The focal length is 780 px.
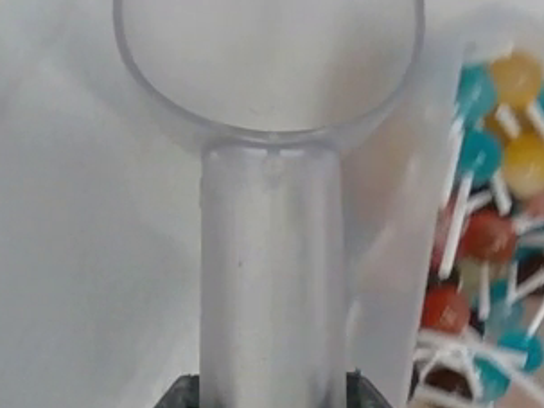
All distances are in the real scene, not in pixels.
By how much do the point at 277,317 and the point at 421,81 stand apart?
84mm

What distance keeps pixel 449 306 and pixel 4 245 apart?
0.115 metres

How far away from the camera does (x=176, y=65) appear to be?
0.177 m

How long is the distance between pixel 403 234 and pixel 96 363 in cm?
8.4

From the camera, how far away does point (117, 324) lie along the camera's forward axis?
19.7cm

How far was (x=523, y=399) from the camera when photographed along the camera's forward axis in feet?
0.724

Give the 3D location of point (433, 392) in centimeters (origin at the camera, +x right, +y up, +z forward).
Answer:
(4.6, -5.4, 21.7)

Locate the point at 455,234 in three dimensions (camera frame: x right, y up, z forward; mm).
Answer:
(43, -7, 182)

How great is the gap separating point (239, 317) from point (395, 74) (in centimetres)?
8.3

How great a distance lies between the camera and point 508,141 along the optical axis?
0.644 ft

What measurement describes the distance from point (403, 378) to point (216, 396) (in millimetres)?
51

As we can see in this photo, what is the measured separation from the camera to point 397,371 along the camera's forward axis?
0.168 m

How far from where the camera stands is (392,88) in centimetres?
19.1

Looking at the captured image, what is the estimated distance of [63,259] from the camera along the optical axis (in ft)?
0.631

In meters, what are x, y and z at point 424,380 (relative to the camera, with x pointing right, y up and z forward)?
(0.044, -0.051, 0.218)

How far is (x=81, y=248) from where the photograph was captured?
0.637 feet

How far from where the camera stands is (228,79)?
0.179m

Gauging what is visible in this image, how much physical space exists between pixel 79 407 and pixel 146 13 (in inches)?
3.80
